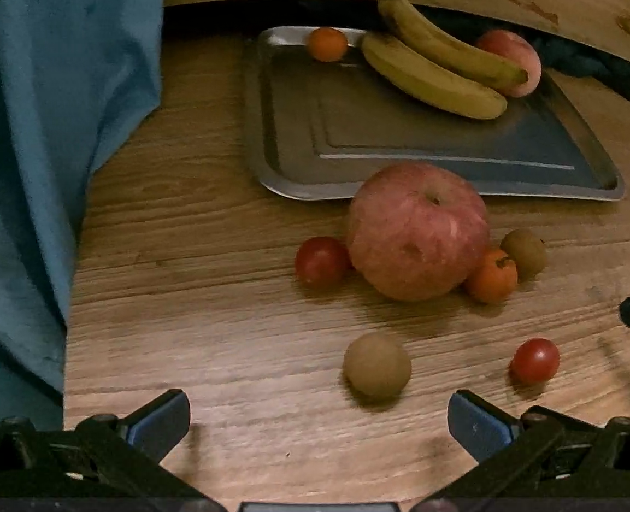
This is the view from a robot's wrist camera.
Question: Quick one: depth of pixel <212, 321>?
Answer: Pixel <212, 321> sits about 18.4 centimetres away.

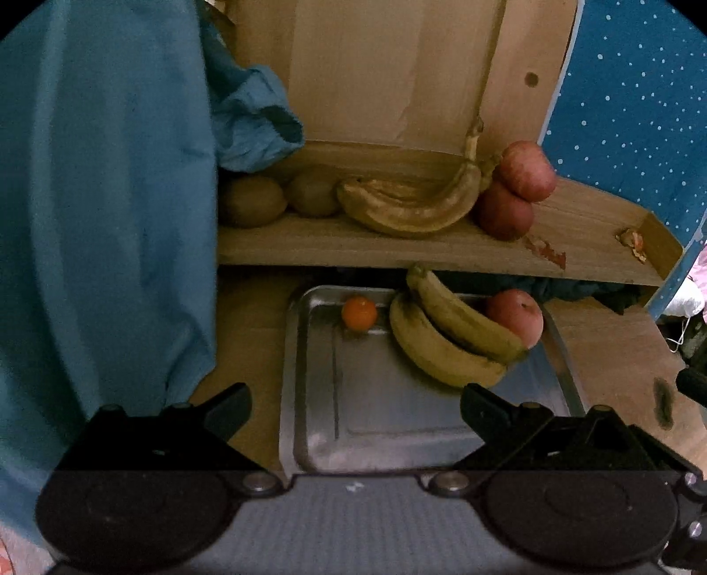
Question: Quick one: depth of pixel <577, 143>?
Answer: Pixel <577, 143> sits about 31.2 centimetres away.

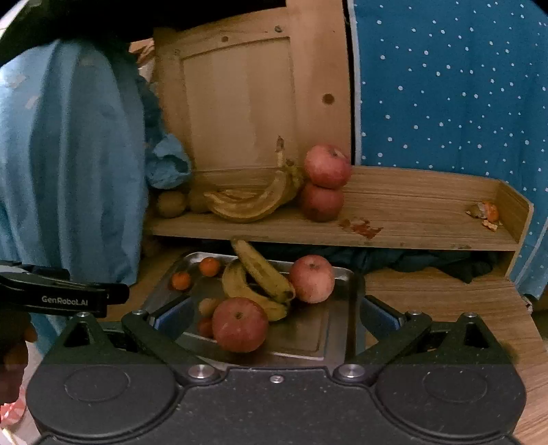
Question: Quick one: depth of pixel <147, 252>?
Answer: Pixel <147, 252> sits about 44.7 centimetres away.

